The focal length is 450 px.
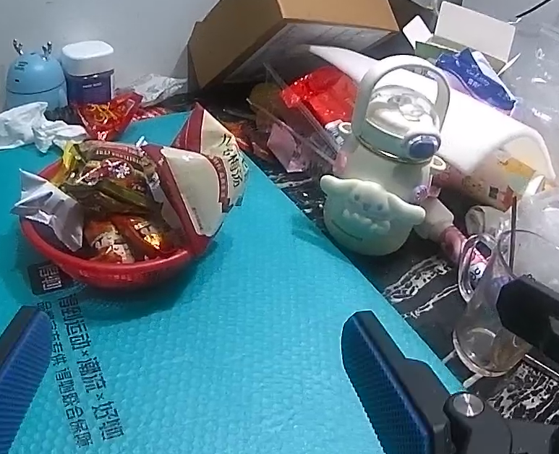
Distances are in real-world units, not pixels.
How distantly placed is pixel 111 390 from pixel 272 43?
45.7 centimetres

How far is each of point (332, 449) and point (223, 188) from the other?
0.210 metres

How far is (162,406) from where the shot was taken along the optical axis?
28.9 centimetres

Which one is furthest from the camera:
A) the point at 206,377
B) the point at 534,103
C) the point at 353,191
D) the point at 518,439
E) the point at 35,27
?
the point at 534,103

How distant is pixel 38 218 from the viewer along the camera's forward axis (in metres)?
0.321

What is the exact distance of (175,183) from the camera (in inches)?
12.49

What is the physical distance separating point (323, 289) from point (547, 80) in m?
0.441

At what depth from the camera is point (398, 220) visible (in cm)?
39.3

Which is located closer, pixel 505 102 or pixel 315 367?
pixel 315 367

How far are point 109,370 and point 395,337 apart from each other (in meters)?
0.234

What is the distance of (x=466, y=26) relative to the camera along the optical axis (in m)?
0.605

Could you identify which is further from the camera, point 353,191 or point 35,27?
point 35,27

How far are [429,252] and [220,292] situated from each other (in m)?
0.247

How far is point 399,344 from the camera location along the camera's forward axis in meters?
0.362

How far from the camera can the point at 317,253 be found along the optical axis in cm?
42.7

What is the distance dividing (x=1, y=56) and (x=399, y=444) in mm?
632

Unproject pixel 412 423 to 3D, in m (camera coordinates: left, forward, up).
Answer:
(-0.029, 0.082, -0.040)

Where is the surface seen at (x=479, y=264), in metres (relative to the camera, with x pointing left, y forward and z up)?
(-0.215, 0.438, -0.042)

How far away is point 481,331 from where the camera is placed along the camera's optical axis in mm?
369

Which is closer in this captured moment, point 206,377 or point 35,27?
point 206,377

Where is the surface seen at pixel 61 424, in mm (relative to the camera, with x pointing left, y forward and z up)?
(142, 257, -140)

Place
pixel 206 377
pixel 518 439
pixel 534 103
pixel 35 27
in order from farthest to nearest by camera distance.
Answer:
1. pixel 534 103
2. pixel 35 27
3. pixel 206 377
4. pixel 518 439

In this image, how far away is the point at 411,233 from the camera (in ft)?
1.662
